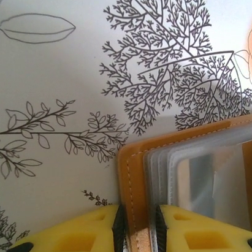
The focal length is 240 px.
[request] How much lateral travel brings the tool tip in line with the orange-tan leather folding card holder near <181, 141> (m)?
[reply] right 0.017 meters
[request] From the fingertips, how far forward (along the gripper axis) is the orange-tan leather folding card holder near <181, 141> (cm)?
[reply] 1.8 centimeters
